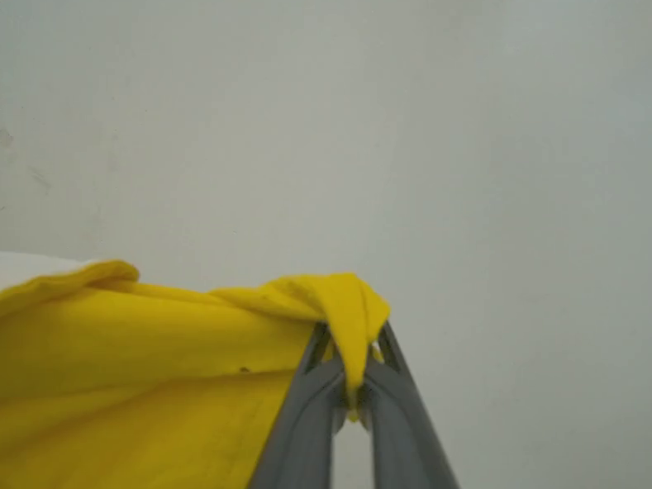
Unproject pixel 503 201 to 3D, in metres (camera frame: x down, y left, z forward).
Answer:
(-0.036, -0.150, 0.337)

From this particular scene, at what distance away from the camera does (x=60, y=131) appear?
1.244 feet

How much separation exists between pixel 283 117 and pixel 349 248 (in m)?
0.121

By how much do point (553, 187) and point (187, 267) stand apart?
32.0cm

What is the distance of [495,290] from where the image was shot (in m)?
0.338

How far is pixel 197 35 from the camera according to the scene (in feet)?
1.179

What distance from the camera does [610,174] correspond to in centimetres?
32.5

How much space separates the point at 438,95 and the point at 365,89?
0.060 m

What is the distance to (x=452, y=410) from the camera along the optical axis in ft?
1.120

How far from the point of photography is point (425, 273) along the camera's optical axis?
0.345m

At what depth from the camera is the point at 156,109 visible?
1.209 ft

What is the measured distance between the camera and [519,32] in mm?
330

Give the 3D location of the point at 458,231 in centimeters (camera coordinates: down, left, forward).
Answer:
(-1.1, -11.3, 34.2)

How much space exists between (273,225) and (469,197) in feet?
0.554

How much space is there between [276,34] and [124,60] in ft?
0.429

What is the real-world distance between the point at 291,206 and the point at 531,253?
0.685 feet

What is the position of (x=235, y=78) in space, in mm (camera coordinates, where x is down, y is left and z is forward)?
(-137, 73, 359)

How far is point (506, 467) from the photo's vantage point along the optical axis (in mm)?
335
